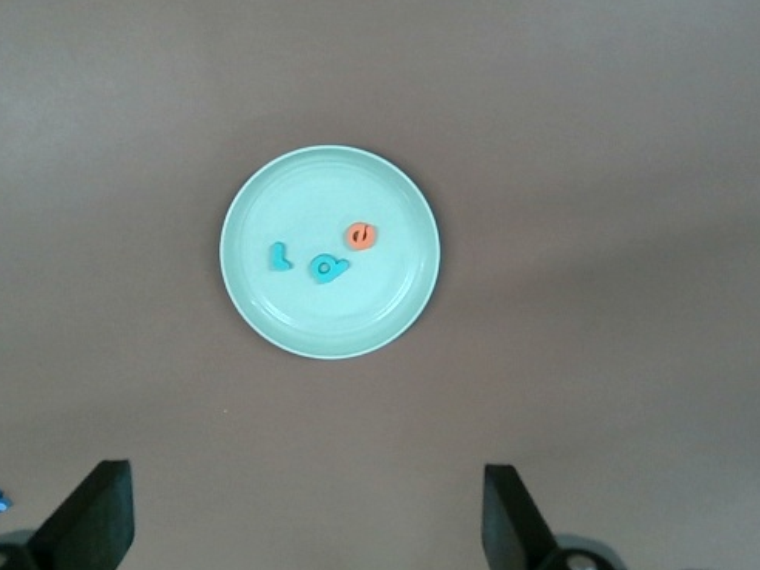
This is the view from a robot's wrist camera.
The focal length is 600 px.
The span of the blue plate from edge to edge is 199 millimeters.
